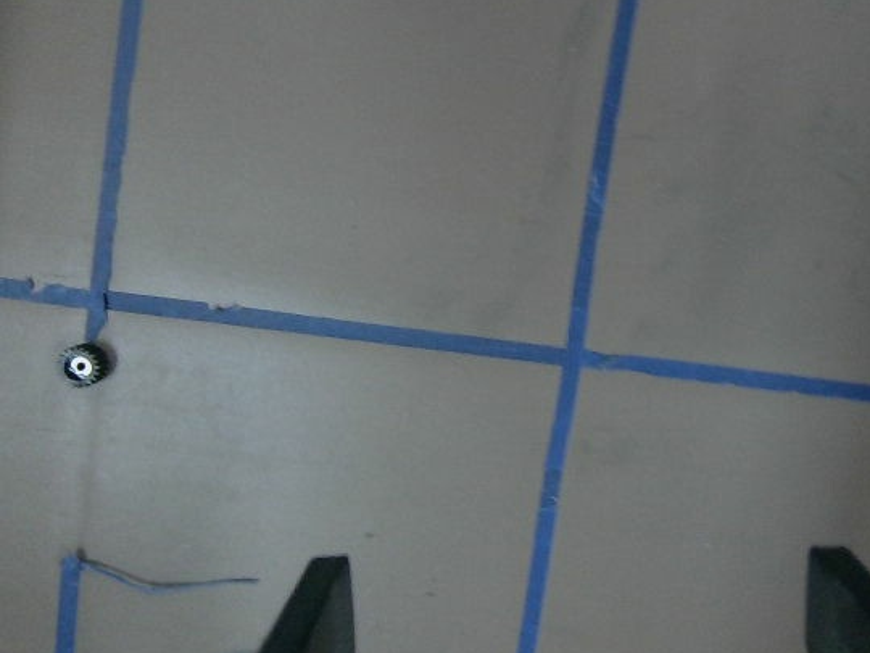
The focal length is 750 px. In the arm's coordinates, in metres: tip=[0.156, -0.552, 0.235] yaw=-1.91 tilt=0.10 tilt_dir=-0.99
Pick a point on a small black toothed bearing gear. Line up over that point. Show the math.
Small black toothed bearing gear: pixel (84, 363)
Going straight down, the gripper lands at: (515, 395)
Offset right in the picture ≈ -0.220 m
Offset up in the picture ≈ 0.023 m
Picture right, in the arm's axes = (cos(yaw), sin(yaw)) = (cos(-1.91), sin(-1.91)) = (-0.333, -0.943)
Picture up, in the arm's axes = (-sin(yaw), cos(yaw)) = (0.943, -0.333)
Move = offset right × picture right + offset up × picture up = -0.220 × (-0.333, -0.943) + 0.023 × (0.943, -0.333) = (0.095, 0.200) m
New position = tip + move = (0.156, -0.552) + (0.095, 0.200) = (0.251, -0.352) m
Length of the move = √(0.095² + 0.200²) = 0.221 m
Already lined up (within 0.02 m)? 0.221 ≥ 0.02, so no
